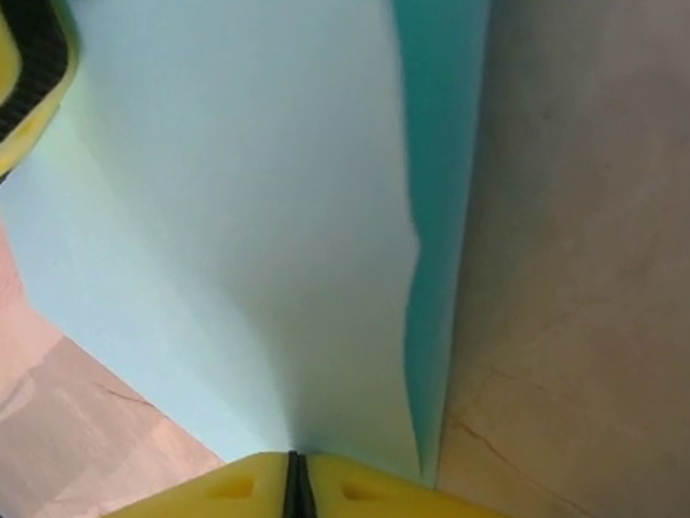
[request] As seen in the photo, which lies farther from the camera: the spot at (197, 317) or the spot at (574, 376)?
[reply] the spot at (197, 317)
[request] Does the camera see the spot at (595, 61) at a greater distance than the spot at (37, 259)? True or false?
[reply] false
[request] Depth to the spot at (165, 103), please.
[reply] 2.9 inches
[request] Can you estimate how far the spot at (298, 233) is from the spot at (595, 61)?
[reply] 1.4 inches
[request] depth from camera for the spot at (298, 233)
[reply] 2.8 inches
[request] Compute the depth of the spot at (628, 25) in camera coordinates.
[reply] 1.6 inches
